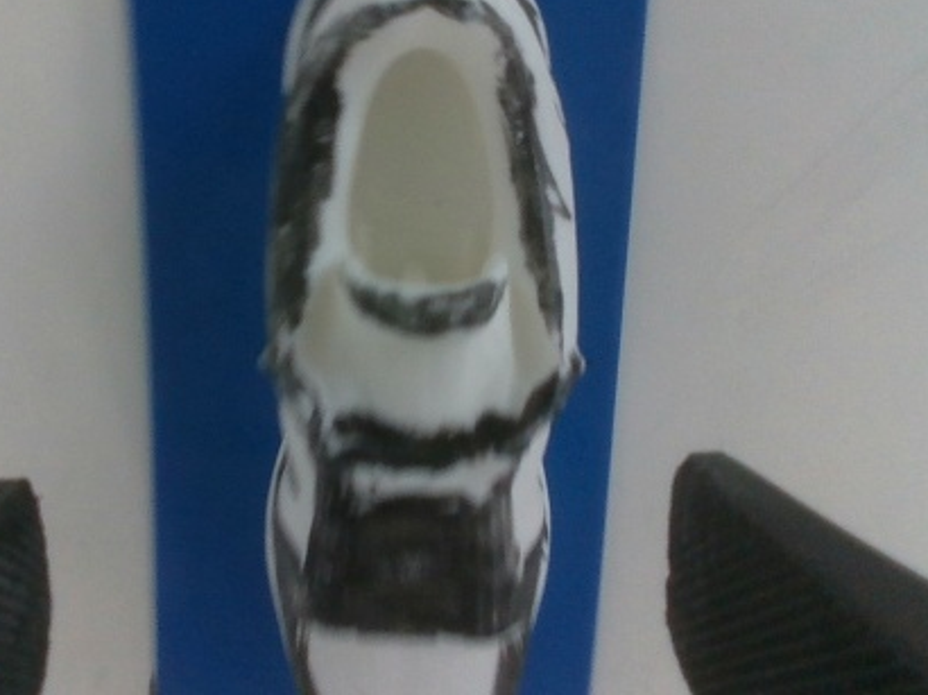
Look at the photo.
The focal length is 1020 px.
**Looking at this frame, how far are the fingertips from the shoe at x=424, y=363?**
approximately 1.2 in

